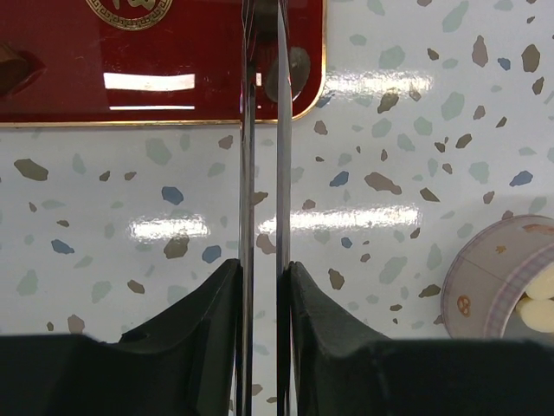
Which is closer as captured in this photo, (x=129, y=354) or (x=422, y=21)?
(x=129, y=354)

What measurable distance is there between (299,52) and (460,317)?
0.741 feet

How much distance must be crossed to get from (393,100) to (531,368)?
0.766 feet

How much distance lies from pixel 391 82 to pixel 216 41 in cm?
12.2

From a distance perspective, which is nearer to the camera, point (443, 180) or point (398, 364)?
point (398, 364)

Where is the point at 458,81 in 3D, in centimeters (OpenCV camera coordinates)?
(12.7, -9.3, 24.1)

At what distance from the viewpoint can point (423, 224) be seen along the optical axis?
10.38 inches

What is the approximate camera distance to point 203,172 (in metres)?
0.235

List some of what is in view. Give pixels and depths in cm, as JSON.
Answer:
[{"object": "red tray", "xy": [129, 78], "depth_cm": 21.4}]

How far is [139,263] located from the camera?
245 millimetres

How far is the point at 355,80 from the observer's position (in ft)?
0.763

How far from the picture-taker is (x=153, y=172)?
0.232 m

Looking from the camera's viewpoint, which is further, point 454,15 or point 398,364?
point 454,15

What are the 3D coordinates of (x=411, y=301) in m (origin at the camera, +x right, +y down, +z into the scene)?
(0.107, 0.075, 0.278)

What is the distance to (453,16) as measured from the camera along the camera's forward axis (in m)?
0.230

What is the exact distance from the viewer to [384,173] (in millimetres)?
251

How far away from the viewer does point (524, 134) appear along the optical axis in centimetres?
25.6

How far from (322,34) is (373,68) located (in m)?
0.044
